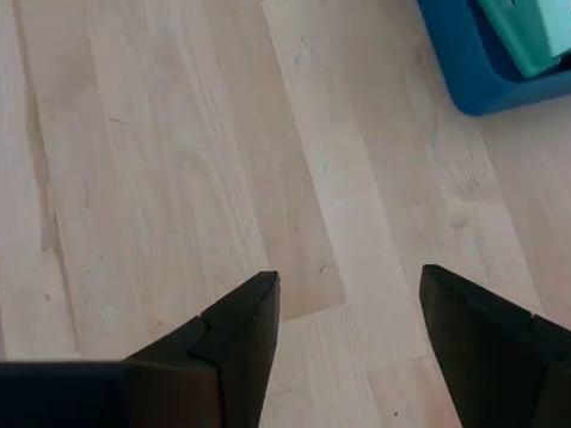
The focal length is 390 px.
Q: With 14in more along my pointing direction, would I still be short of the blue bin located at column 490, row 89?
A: no
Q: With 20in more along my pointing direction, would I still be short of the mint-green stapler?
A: no
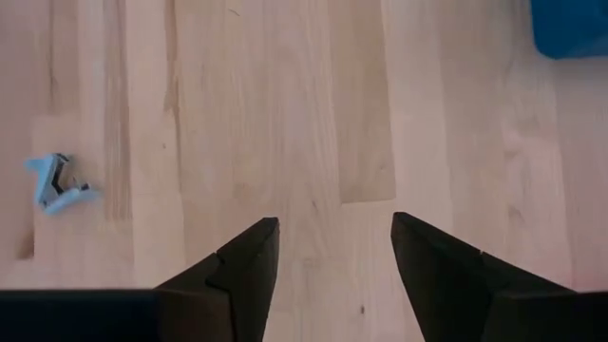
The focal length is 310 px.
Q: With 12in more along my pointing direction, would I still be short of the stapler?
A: no
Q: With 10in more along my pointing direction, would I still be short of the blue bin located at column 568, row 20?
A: no
